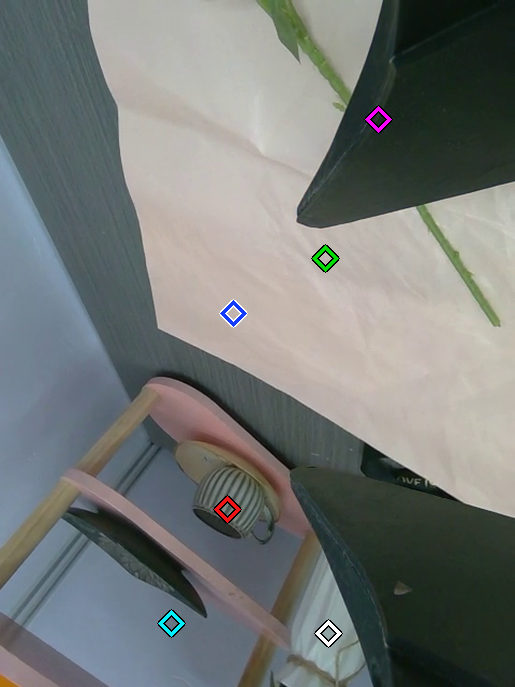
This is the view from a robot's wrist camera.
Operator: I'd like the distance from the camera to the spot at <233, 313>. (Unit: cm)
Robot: 44.1 cm
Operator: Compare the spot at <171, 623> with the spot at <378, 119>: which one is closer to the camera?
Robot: The spot at <378, 119>
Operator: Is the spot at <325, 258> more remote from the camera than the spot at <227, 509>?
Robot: No
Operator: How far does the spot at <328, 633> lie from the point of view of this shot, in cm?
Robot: 42.0 cm
